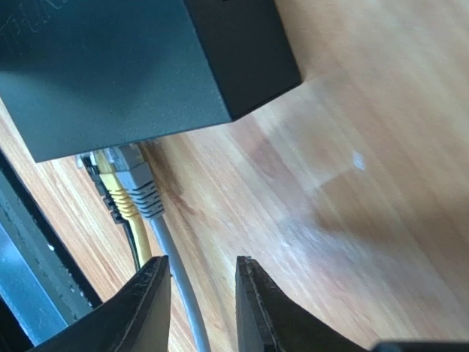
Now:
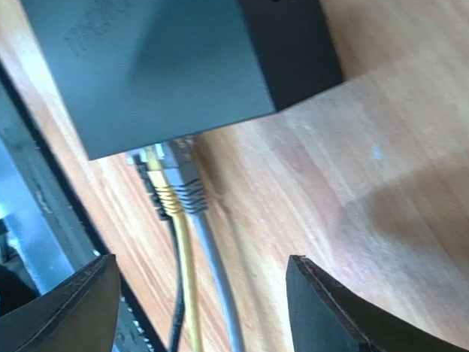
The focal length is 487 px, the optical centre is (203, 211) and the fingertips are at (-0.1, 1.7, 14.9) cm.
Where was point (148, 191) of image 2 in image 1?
[101, 193]
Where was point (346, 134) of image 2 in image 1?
[319, 132]
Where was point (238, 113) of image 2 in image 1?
[192, 120]
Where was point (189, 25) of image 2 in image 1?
[135, 26]
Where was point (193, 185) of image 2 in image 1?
[148, 188]
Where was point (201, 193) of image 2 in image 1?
[156, 196]
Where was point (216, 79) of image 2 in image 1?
[166, 85]
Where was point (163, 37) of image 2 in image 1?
[107, 38]
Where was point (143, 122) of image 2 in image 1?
[90, 126]
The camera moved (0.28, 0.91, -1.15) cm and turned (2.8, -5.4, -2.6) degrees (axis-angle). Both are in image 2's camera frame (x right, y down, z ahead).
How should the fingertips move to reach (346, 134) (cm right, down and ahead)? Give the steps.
In image 1: (319, 132)
Lens distortion: small
With the camera's turn undone = (319, 132) rotated by (-2.8, 5.4, 2.6) degrees = (371, 161)
Shift in y = 161 − 134 = 27 px
Pixels from centre = 161 − 211 = -50 px
Depth = (focal length × move down − pixels from centre × move ahead) ÷ shift = (487 × 0.91 − (-50) × (-1.15)) ÷ 27 = (443.17 − 57.5) ÷ 27 = 385.67 ÷ 27 = 14.3 cm
Right of the camera = (x − centre x) × depth ÷ focal length = (346 − 203) × 14.3 ÷ 487 = 4.2 cm
Down from the camera = (y − centre y) × depth ÷ focal length = (134 − 211) × 14.3 ÷ 487 = -2.3 cm
From the fingertips = (right, down, depth) − fingertips = (4.2, -2.3, 14.3) − (-0.1, 1.7, 14.9) = (4.3, -4.0, -0.6) cm
Between the fingers? no
